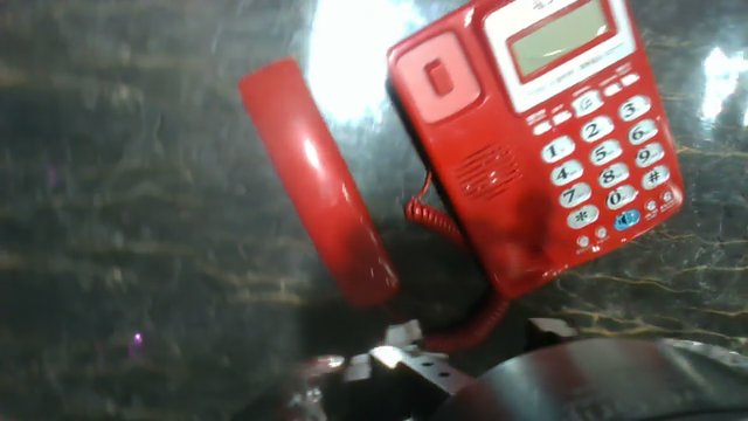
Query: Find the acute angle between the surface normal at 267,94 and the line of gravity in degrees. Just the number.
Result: 11
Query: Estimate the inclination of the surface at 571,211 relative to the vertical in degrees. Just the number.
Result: 79
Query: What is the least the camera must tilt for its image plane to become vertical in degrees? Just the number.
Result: 82
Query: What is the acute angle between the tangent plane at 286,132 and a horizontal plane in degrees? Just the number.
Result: 8
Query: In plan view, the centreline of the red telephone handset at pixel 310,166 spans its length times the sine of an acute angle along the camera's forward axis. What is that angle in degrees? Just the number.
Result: 65
